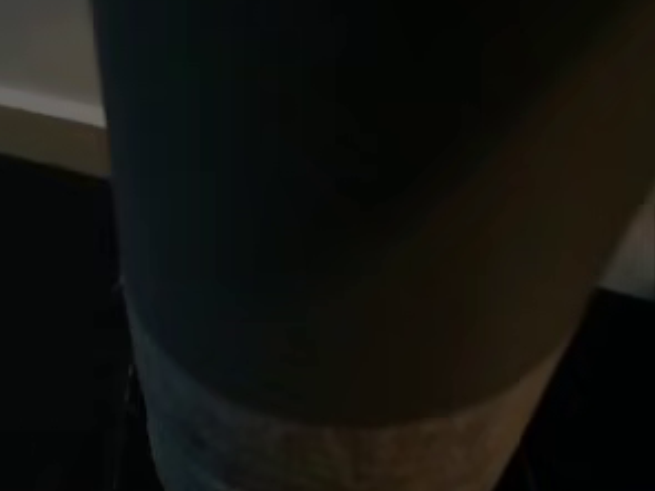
How far is the spot at (207, 216) from me, looking through this camera?
a) 9 cm b) 5 cm
b
Need depth of the spot at (465, 345) from the camera.
a) 5 cm b) 9 cm
a
Estimate the real-world distance between the spot at (189, 443) and the spot at (465, 345).
a) 4 cm b) 2 cm c) 9 cm
b
From the camera, how far is the spot at (189, 443)?
a) 6 cm b) 22 cm c) 43 cm d) 11 cm
a
How far do you reckon the spot at (318, 409) is from the spot at (127, 474)? Round it.
2 cm
what is distance of the spot at (296, 194) to the camera
a) 10 cm b) 1 cm c) 2 cm d) 5 cm
d
Distance of the spot at (487, 316) from the lens?
a) 9 cm b) 14 cm c) 5 cm d) 3 cm
c
